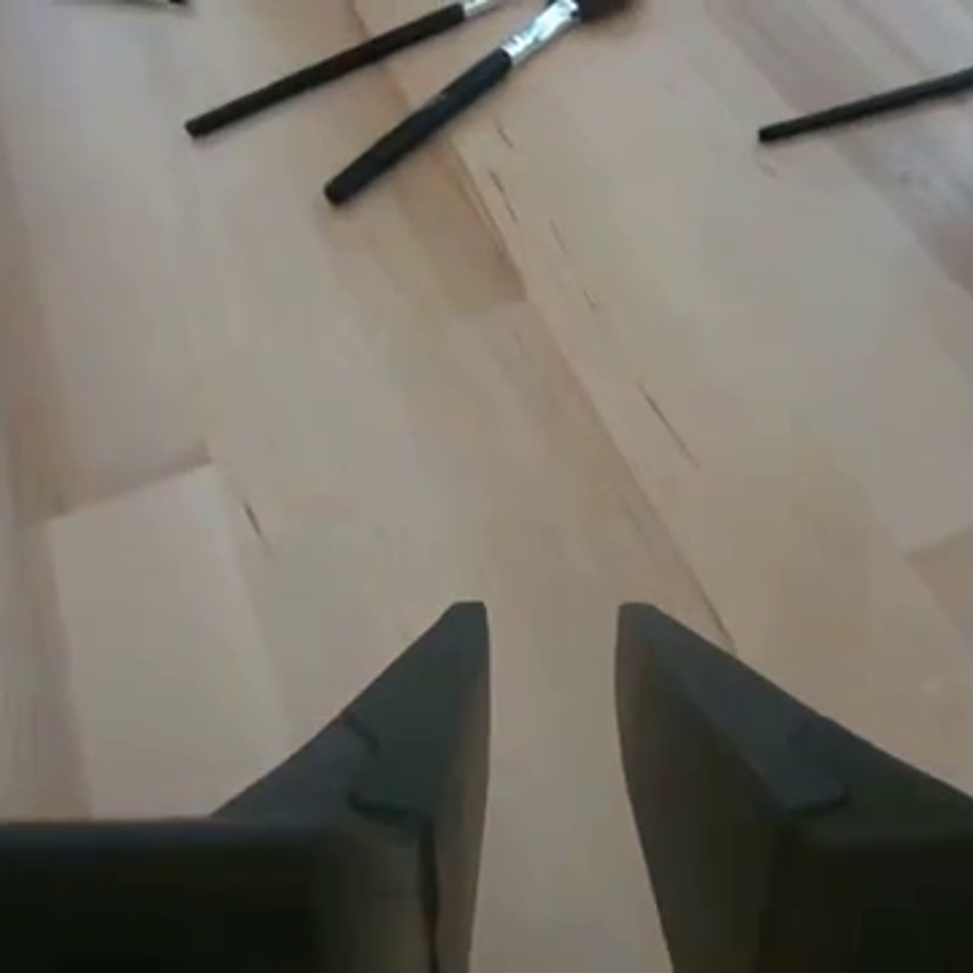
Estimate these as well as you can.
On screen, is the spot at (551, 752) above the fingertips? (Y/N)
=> N.
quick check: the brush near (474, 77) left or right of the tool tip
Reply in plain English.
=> The lateral correction needed for the brush near (474, 77) is to the left.
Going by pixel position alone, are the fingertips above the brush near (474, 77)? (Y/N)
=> N.
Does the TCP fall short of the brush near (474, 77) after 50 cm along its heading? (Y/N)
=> N
